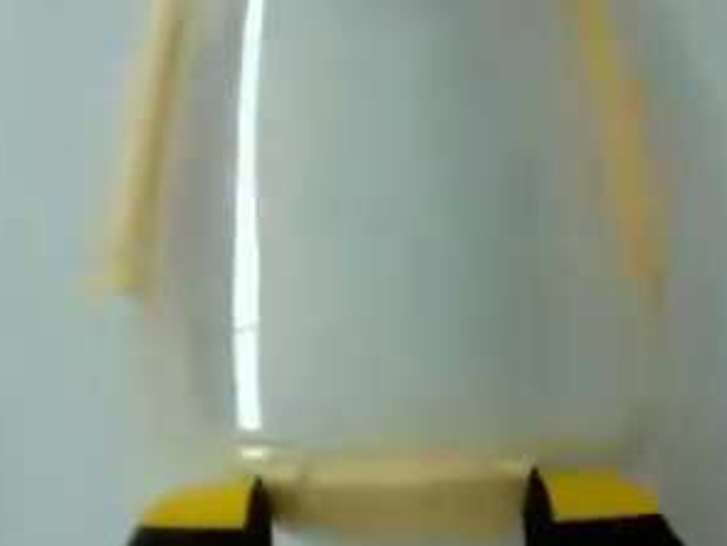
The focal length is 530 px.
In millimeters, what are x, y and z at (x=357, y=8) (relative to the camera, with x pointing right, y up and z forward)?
(-3, 92, 166)

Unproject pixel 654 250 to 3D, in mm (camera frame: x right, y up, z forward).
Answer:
(89, 6, 143)

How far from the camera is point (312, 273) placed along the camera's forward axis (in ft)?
0.465

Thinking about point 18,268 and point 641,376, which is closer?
point 641,376

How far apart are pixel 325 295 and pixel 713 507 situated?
14.0 centimetres

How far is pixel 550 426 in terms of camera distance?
126 mm

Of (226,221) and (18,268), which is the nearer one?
(226,221)

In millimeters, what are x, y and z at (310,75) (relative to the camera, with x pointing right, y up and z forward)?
(-18, 64, 160)

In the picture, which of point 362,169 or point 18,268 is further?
point 18,268

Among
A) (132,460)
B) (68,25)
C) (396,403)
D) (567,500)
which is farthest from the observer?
(68,25)

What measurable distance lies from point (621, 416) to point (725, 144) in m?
0.106

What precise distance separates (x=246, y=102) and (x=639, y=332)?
0.142 meters

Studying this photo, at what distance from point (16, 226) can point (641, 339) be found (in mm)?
227

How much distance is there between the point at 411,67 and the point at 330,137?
3.5cm

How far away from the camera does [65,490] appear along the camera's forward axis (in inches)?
5.94

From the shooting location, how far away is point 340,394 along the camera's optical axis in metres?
0.132

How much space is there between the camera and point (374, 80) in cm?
15.6

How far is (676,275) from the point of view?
144 mm

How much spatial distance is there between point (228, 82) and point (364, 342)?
99 millimetres

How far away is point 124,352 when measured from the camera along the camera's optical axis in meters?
0.157

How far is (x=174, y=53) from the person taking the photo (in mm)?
177

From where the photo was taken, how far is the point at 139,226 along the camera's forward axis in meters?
0.156

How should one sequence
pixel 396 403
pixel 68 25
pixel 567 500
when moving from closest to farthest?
pixel 567 500
pixel 396 403
pixel 68 25
